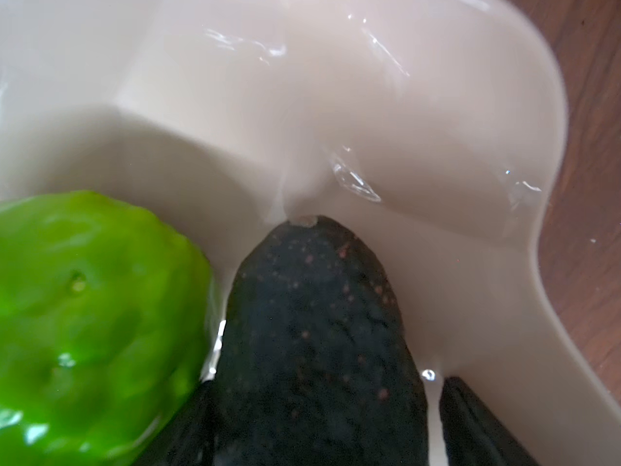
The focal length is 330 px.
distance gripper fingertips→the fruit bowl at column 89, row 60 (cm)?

9.7

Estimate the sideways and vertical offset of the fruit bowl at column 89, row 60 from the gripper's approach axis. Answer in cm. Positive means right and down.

[-4.8, -8.3]

